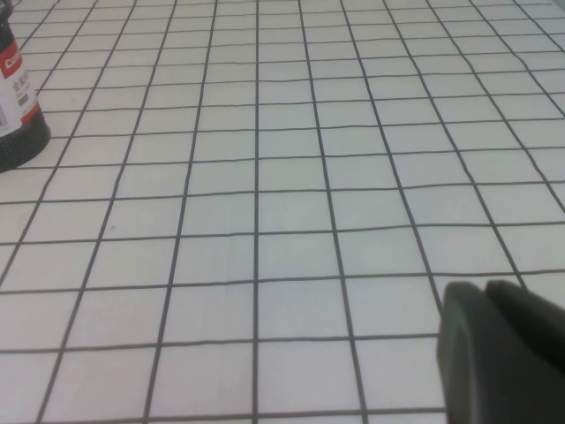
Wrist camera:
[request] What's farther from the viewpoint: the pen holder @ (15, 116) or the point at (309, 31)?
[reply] point at (309, 31)
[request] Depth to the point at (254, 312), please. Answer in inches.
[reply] 11.1
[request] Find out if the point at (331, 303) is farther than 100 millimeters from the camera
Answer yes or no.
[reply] yes
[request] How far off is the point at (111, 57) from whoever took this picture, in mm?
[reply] 522
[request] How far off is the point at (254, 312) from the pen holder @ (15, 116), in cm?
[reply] 22.8
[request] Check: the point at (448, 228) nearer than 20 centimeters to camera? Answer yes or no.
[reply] no
